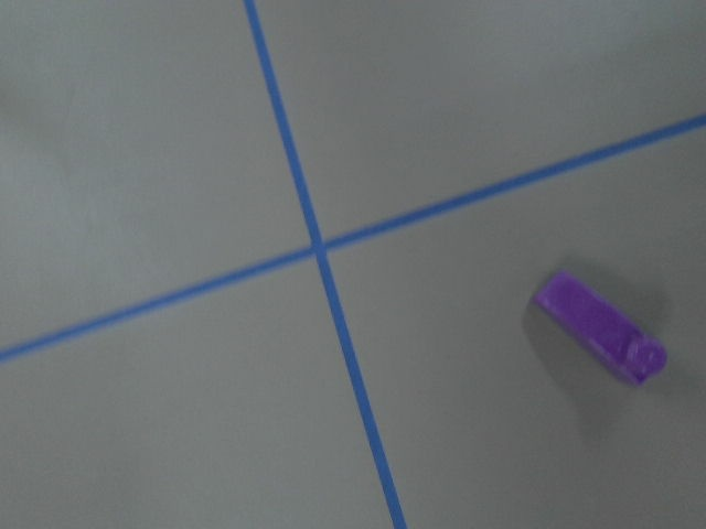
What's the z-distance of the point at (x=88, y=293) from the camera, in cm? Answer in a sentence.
From the lens, the point at (x=88, y=293) is about 47.1 cm away.

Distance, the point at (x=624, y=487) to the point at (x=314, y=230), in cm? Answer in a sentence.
Between the point at (x=624, y=487) and the point at (x=314, y=230), the distance is 32.2 cm.

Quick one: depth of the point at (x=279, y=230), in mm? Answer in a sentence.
Seen from the camera, the point at (x=279, y=230) lies at a depth of 457 mm.

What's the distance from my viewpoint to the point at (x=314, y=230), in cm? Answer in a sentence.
Relative to the camera, the point at (x=314, y=230) sits at a depth of 45.3 cm.

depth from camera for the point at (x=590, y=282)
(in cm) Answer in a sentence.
In camera coordinates, the point at (x=590, y=282) has a depth of 42.0 cm.

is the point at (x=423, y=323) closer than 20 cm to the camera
Nope.

